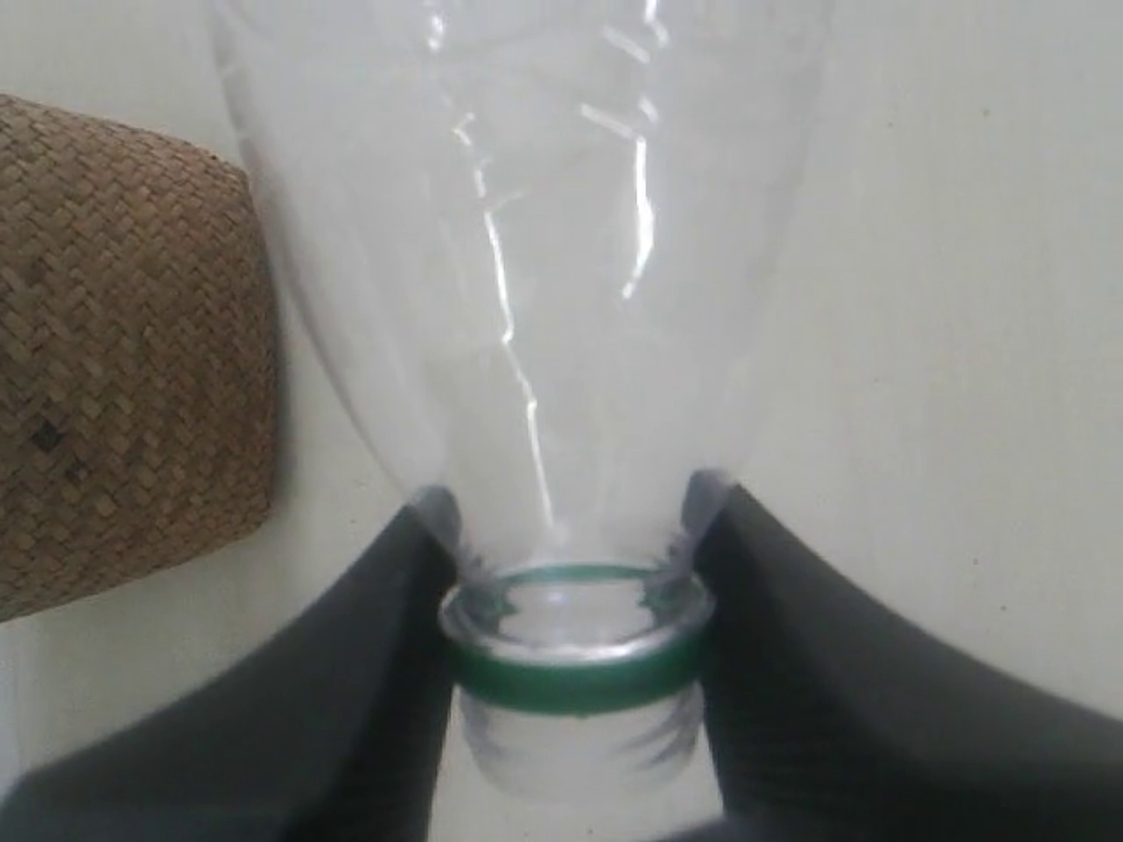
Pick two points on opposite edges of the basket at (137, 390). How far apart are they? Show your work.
Actual span ≈ 18.0 cm
Edge pixels: (137, 130), (137, 576)
Apparent span = 576 - 130 = 446 px
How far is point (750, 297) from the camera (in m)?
0.270
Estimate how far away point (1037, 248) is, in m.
0.230
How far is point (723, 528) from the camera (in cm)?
11.0
